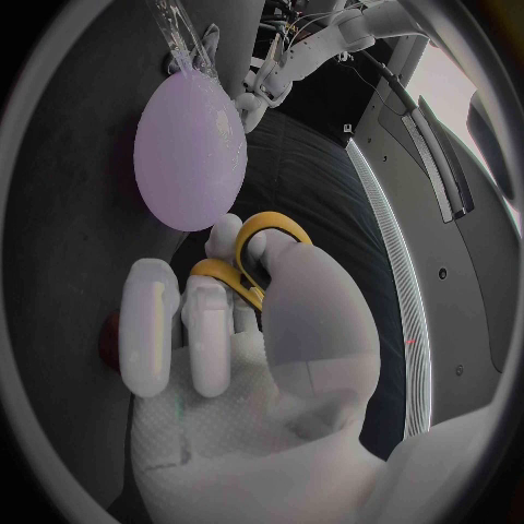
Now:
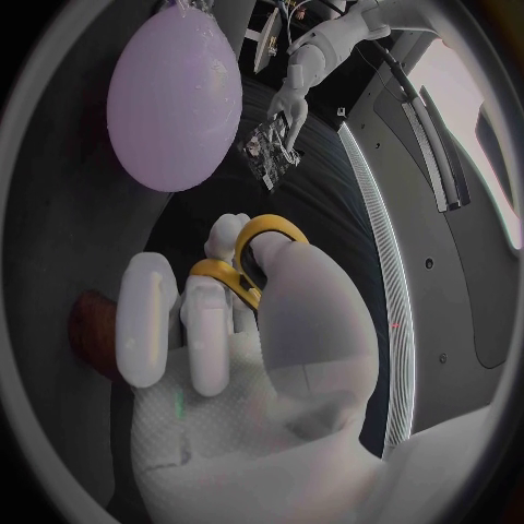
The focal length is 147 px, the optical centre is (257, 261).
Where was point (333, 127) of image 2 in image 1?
[341, 144]
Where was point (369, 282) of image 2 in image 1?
[383, 298]
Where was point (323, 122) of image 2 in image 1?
[331, 141]
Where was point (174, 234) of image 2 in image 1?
[191, 259]
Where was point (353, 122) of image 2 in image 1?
[359, 138]
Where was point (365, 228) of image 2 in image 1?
[377, 244]
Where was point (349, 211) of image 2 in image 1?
[361, 228]
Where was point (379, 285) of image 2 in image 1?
[393, 300]
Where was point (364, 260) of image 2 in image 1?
[377, 276]
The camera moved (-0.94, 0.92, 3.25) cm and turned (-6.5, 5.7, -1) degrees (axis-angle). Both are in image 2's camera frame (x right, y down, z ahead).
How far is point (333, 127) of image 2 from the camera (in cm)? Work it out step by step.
Match in image 1: (341, 144)
Lens distortion: too large to triangulate
Depth by eye ≈ 204.3 cm
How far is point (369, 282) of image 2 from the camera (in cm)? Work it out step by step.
Match in image 1: (383, 298)
Lens distortion: too large to triangulate
Depth by eye ≈ 104.6 cm
